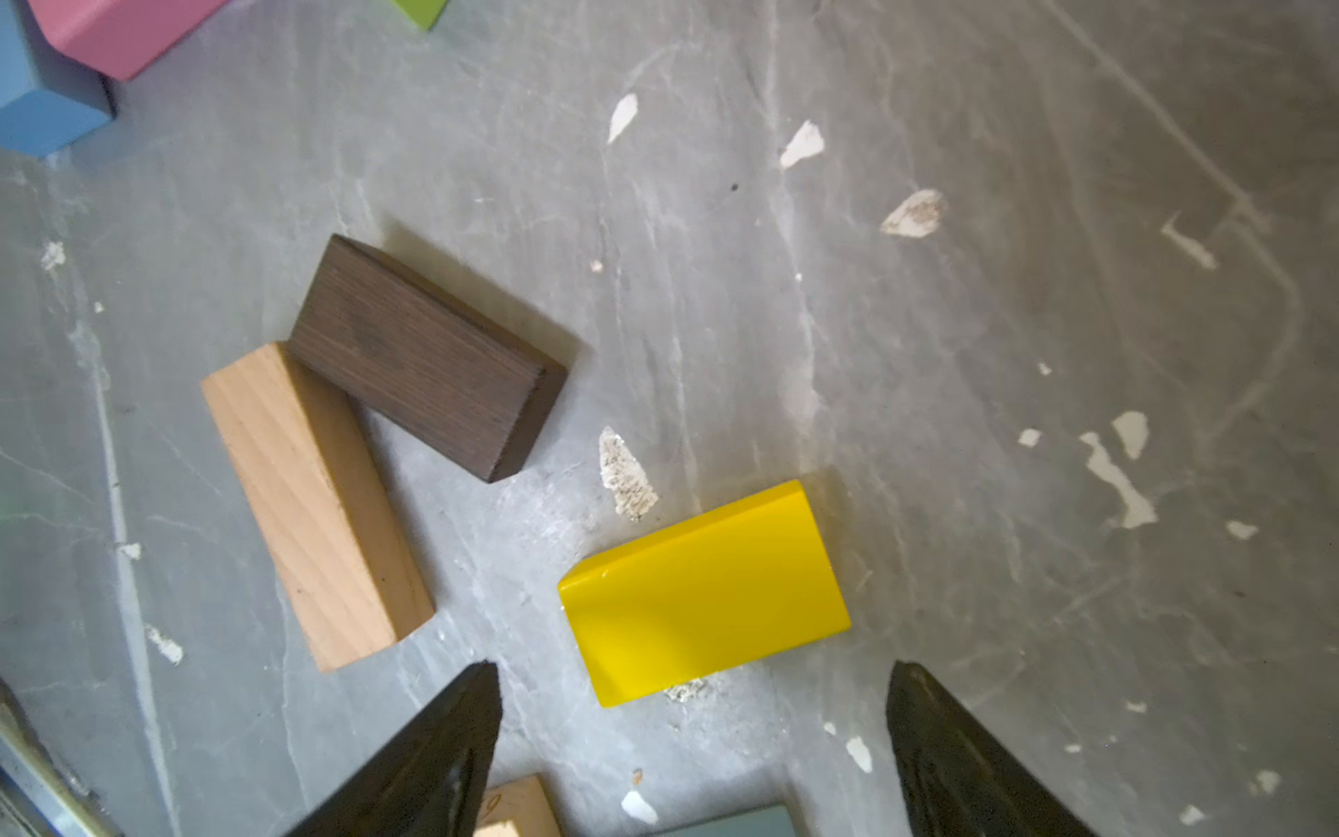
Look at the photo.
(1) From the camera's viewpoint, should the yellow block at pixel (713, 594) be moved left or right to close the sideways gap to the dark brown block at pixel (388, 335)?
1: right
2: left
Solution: 2
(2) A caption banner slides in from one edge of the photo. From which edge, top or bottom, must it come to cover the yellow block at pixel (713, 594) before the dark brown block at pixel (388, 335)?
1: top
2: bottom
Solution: 2
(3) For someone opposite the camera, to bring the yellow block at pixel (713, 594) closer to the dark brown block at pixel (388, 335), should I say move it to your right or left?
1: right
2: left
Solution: 1
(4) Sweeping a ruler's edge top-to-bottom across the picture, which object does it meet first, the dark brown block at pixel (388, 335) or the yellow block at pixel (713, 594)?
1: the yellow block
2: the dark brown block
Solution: 2
